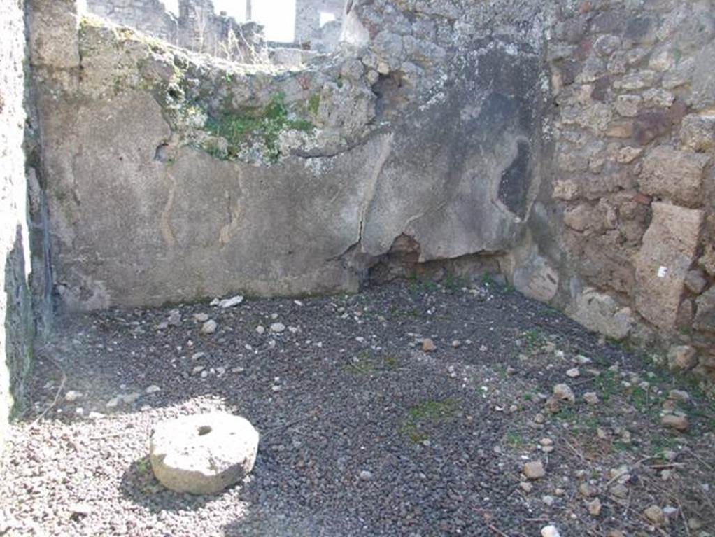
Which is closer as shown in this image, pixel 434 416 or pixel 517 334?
pixel 434 416

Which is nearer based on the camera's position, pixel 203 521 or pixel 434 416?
pixel 203 521

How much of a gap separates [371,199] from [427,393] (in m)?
1.13

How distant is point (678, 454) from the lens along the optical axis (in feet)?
6.68

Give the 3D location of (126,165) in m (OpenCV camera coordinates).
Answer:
(-1.09, -0.49, 2.66)

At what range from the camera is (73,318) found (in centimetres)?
269

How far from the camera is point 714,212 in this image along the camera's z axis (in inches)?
90.7

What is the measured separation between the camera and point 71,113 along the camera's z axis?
2.57 meters

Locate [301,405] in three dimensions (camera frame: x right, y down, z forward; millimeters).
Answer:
(-224, 550, 2270)

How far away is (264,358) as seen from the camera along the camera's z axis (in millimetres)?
2571

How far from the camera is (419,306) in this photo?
3.08m

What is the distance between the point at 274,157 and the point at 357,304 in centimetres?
88

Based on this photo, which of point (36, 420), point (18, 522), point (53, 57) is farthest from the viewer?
point (53, 57)

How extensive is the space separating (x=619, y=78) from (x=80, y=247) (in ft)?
8.89

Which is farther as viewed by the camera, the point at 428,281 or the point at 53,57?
the point at 428,281

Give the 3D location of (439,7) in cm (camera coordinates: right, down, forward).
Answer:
(44, -139, 301)

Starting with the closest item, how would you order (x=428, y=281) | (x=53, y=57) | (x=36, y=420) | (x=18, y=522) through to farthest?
(x=18, y=522)
(x=36, y=420)
(x=53, y=57)
(x=428, y=281)

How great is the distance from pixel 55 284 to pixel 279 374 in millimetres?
1189

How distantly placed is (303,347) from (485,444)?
0.96m

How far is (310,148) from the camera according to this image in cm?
292

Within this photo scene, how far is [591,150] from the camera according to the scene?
2.88 m

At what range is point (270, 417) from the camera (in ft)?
7.19

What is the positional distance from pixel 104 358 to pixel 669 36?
286 cm
